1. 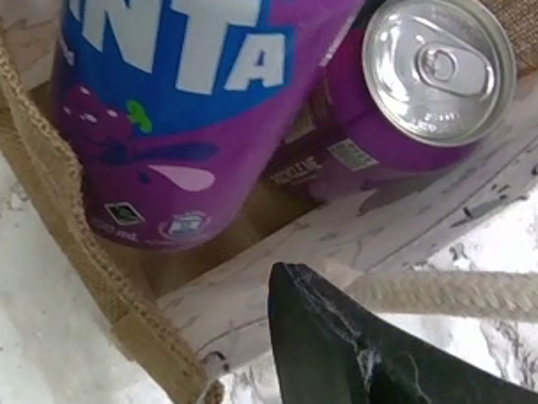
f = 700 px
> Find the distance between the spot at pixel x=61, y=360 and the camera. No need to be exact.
around 30 cm
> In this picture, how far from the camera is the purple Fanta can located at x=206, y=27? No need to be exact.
around 13 cm
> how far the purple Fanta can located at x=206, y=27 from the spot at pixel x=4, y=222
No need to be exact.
around 20 cm
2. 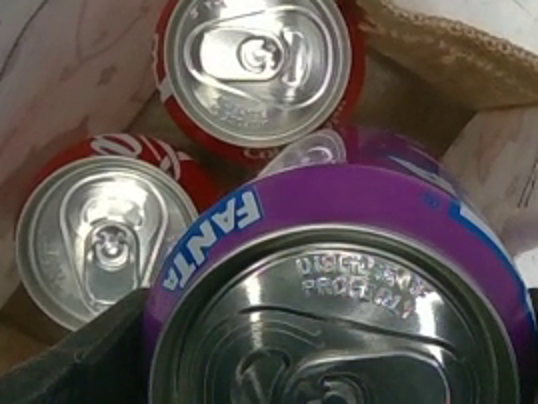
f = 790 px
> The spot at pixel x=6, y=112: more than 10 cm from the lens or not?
yep
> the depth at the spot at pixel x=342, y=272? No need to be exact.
around 11 cm
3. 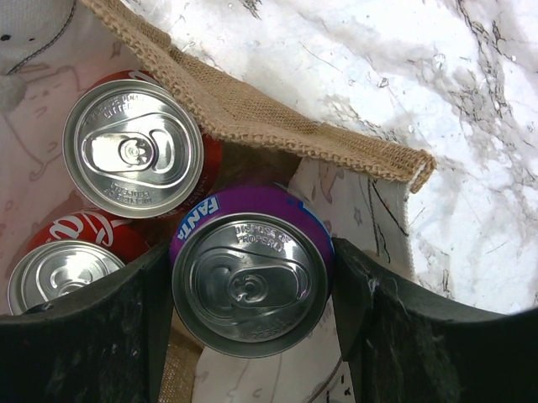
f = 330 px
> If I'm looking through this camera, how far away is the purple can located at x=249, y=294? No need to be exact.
around 11 cm
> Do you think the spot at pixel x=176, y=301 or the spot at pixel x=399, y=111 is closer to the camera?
the spot at pixel x=176, y=301
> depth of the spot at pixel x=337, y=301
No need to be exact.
around 13 cm
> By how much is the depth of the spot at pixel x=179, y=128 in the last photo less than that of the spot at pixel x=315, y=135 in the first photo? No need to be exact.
14 cm
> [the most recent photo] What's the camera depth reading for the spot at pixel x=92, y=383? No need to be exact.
around 7 cm
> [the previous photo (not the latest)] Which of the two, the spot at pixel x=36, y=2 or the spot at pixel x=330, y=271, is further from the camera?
the spot at pixel x=36, y=2
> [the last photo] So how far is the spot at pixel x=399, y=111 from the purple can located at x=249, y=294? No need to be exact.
around 20 cm
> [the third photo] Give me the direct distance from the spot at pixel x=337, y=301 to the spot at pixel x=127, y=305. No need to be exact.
around 8 cm
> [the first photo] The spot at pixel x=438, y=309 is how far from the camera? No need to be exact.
around 16 cm
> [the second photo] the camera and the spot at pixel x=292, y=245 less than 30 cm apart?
yep
